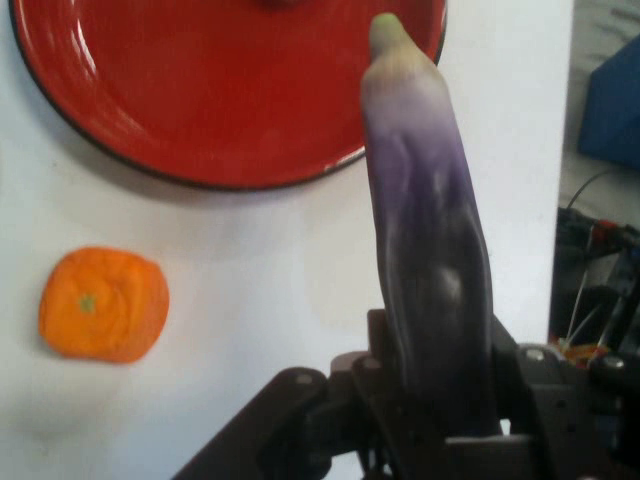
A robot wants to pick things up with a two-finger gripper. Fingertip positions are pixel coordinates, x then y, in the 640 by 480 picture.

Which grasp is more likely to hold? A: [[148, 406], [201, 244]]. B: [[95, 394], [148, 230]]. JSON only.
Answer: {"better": "B", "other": "slips"}

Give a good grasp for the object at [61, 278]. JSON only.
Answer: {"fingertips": [[34, 296], [181, 316]]}

